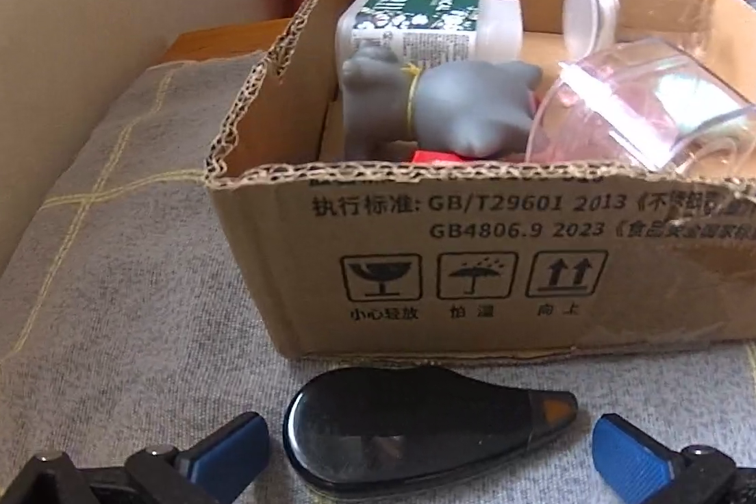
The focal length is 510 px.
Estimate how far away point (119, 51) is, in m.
0.284
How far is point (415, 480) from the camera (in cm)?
13.1
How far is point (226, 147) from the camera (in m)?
0.113
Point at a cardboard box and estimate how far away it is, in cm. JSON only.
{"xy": [574, 249], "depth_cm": 12.3}
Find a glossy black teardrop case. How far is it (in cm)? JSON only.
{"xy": [410, 441], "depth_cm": 13.3}
